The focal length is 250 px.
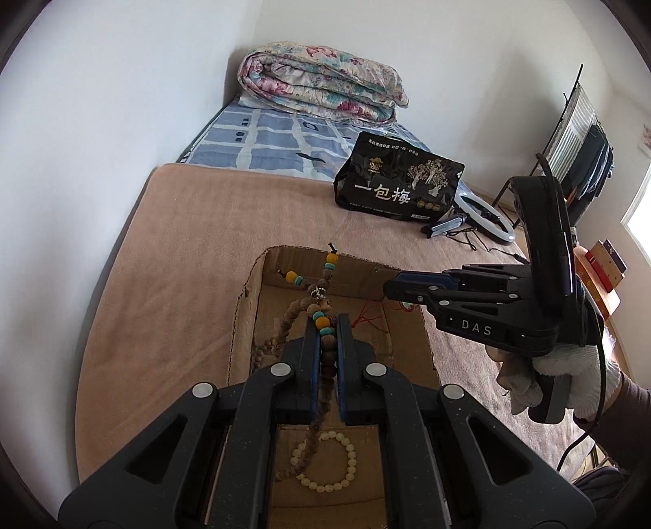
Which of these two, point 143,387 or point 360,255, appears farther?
point 360,255

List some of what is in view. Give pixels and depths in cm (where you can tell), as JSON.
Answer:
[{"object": "ring light", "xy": [488, 216]}, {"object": "open cardboard box", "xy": [252, 293]}, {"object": "white bead bracelet", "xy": [326, 460]}, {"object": "folded floral quilt", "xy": [322, 81], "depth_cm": 83.7}, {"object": "long brown bead necklace", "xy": [295, 313]}]

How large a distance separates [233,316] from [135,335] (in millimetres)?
113

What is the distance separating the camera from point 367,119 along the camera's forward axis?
3.251 ft

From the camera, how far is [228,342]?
0.744ft

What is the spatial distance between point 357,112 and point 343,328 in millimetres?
1081

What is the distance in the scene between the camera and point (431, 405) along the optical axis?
2.51 inches

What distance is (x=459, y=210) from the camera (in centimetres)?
59.1

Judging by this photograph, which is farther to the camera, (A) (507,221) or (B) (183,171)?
(A) (507,221)

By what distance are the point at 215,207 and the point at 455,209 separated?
56.3cm

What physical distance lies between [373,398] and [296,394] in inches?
0.96

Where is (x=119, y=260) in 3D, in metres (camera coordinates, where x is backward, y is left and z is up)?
(-0.238, 0.262, -0.005)

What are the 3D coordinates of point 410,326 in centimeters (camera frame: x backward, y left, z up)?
(-25.2, -9.0, -7.5)

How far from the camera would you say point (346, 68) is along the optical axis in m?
0.783

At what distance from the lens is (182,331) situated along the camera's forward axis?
0.217 metres

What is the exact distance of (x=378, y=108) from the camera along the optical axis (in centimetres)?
96.9

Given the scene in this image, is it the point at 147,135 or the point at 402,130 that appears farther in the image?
the point at 402,130

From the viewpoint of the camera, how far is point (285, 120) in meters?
0.803
